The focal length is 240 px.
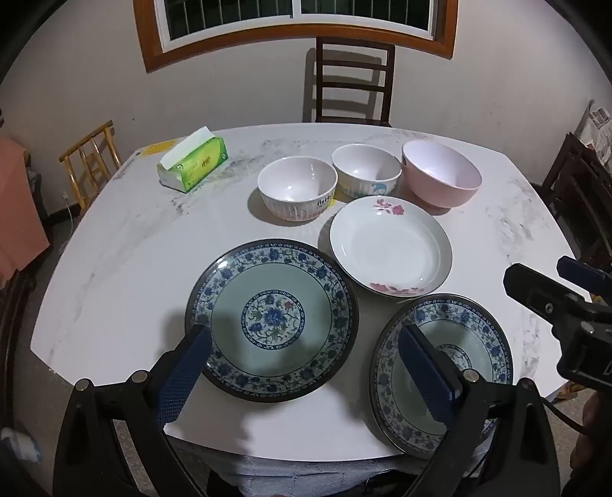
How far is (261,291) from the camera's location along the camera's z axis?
280mm

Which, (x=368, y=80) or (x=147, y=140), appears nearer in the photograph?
(x=368, y=80)

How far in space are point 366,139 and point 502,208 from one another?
0.364 meters

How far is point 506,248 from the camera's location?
1.022 ft

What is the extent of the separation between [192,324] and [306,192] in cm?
26.4

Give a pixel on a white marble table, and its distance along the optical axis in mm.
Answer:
[115, 268], 315 mm

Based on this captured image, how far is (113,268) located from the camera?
31.4cm

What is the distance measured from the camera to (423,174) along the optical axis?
0.297 meters

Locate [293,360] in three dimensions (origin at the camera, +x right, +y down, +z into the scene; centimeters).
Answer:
(-1.2, 10.6, 23.1)

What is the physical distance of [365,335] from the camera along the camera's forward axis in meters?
0.249

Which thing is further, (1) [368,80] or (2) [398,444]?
(1) [368,80]

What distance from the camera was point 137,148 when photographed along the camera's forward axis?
103.9 cm

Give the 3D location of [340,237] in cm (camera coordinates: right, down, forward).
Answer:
(4.7, -3.0, 31.0)

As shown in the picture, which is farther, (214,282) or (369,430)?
(214,282)

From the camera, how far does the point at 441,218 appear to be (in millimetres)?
353

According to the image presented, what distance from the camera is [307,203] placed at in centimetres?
29.2

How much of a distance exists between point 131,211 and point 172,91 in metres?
0.919

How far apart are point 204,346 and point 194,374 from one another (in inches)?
0.58
